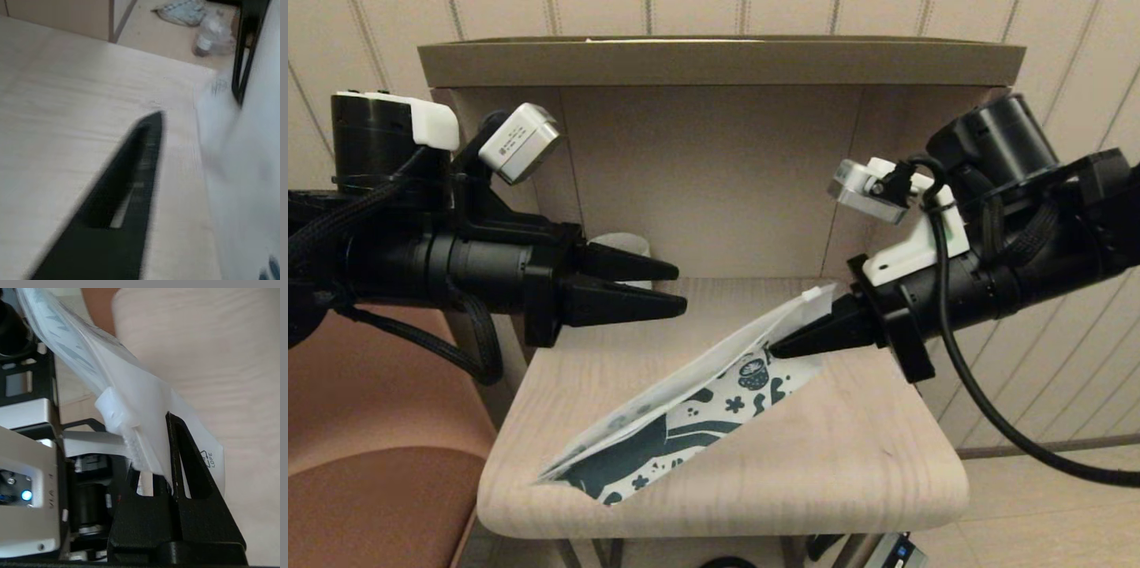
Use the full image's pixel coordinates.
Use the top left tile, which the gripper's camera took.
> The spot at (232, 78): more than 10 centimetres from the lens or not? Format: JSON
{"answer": true}
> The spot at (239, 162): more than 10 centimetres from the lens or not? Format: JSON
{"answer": true}
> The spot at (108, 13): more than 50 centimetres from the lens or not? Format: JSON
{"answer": false}
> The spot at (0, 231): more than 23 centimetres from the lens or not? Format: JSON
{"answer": true}
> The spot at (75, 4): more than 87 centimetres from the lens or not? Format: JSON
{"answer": false}
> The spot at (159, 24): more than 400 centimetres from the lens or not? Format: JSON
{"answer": false}
